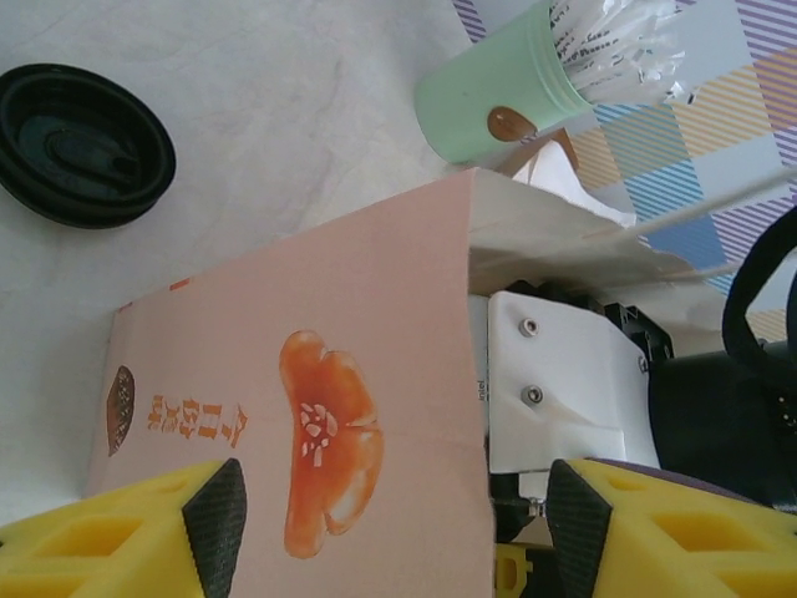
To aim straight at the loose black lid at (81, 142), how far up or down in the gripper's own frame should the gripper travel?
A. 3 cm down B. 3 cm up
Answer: B
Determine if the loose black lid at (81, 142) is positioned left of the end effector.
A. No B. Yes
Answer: B
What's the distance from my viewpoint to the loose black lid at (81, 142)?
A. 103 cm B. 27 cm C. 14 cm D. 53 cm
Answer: B
